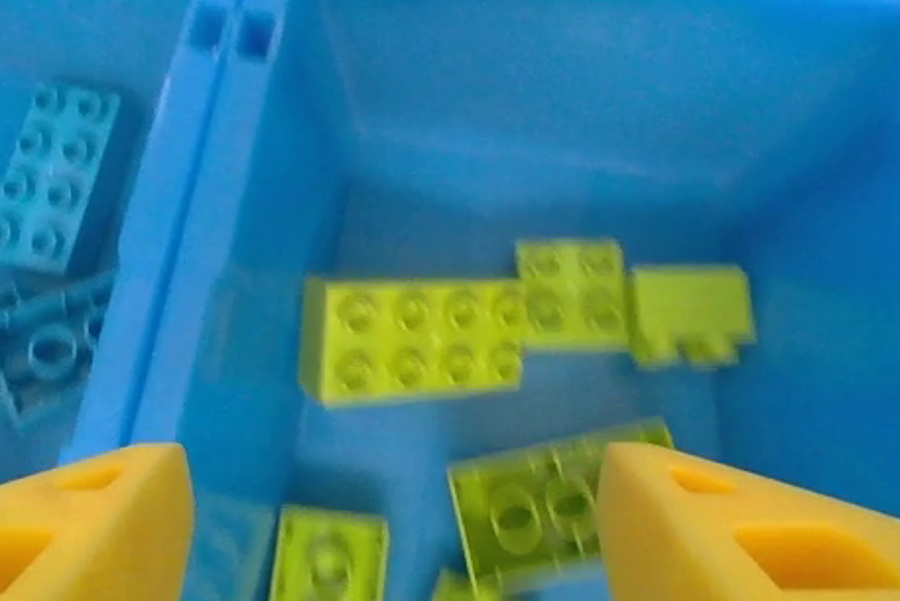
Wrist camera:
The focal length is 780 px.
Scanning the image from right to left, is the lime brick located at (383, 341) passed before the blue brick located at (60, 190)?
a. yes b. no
a.
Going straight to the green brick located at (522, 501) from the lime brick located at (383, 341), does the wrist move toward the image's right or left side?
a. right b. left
a.
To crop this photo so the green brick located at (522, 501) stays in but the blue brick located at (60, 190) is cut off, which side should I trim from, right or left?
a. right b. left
b.
